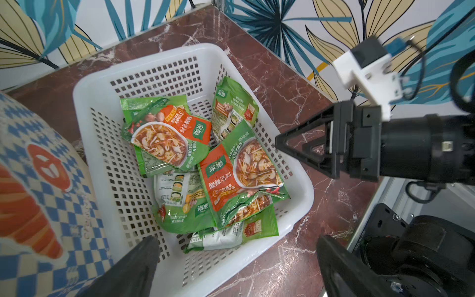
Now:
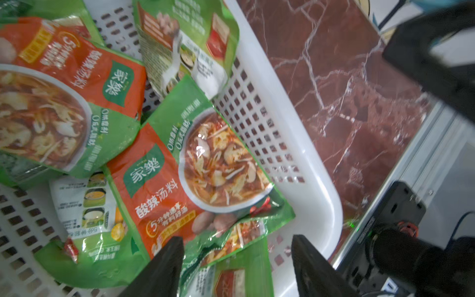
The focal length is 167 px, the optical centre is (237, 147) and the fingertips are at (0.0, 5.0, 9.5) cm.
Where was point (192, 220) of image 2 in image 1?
[236, 191]
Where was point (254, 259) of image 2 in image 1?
[266, 214]
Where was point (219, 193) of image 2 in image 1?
[253, 181]
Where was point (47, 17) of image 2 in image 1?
[174, 105]
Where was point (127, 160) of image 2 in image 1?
[207, 162]
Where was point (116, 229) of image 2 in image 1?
[185, 206]
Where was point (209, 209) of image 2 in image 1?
[245, 187]
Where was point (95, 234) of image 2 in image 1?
[175, 206]
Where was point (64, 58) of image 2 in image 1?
[178, 119]
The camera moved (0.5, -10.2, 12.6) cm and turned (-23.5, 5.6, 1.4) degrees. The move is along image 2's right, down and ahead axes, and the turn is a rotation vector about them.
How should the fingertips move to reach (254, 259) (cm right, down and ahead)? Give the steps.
Same point in image 1: (266, 214)
Lens distortion: small
Corrected for the turn = (266, 214) rotated by (23.5, -5.6, -1.4) degrees = (248, 141)
Parallax in y = 141 - 259 = -118 px
Pixels from centre = 141 - 147 = -6 px
Depth = (focal length * move down - pixels from centre * move ahead) / parallax = (167 * (-10.2) - (-6) * 12.6) / (-118) = (-1703.4 - (-75.6)) / (-118) = -1627.8 / (-118) = 13.8 cm
Right of the camera ≈ 1.4 cm
Down from the camera ≈ 8.7 cm
Offset = (right, down, depth) - fingertips = (1.4, 8.7, 13.8) - (0.0, 5.0, 9.5) = (1.4, 3.7, 4.3) cm
Between the fingers? no
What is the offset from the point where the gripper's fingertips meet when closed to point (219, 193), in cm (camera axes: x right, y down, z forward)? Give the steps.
Same point in image 1: (253, 181)
Lens distortion: small
Corrected for the turn = (253, 181) rotated by (23.5, -5.6, -1.4) degrees = (236, 111)
Parallax in y = 111 - 193 = -82 px
Pixels from centre = 111 - 147 = -36 px
Depth = (focal length * move down - pixels from centre * move ahead) / parallax = (167 * (-10.2) - (-36) * 12.6) / (-82) = (-1703.4 - (-453.6)) / (-82) = -1249.8 / (-82) = 15.2 cm
Right of the camera ≈ -1.6 cm
Down from the camera ≈ 3.9 cm
Offset = (right, down, depth) - fingertips = (-1.6, 3.9, 15.2) - (0.0, 5.0, 9.5) = (-1.6, -1.1, 5.7) cm
Between the fingers? no
